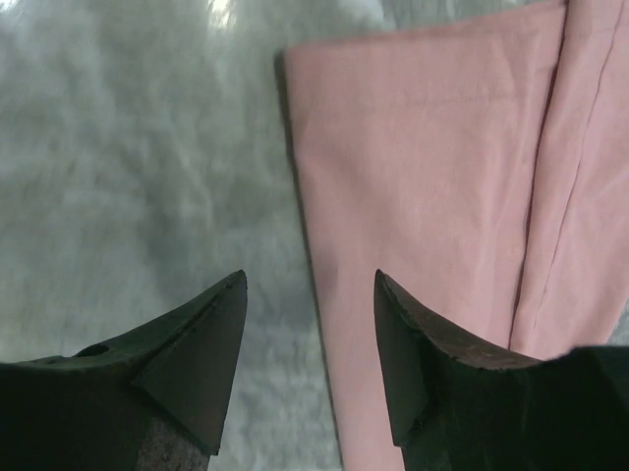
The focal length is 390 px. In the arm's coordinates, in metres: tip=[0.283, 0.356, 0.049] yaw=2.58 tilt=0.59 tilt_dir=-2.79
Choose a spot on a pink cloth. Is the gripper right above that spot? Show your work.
Pink cloth: pixel (462, 147)
Going straight down, the gripper lands at: (284, 246)
Gap right in the picture ≈ 0.087 m
Gap up in the picture ≈ 0.040 m
Picture right, in the arm's axes = (cos(yaw), sin(yaw)) = (cos(2.58), sin(2.58)) = (-0.846, 0.533)
Picture up, in the arm's axes = (-sin(yaw), cos(yaw)) = (-0.533, -0.846)
Move = gap right × picture right + gap up × picture up = 0.087 × (-0.846, 0.533) + 0.040 × (-0.533, -0.846) = (-0.095, 0.013) m
New position = tip + move = (0.283, 0.356) + (-0.095, 0.013) = (0.188, 0.369) m
Length of the move = √((-0.095)² + 0.013²) = 0.096 m
Lined up (within 0.02 m)? 0.096 ≥ 0.02, so no
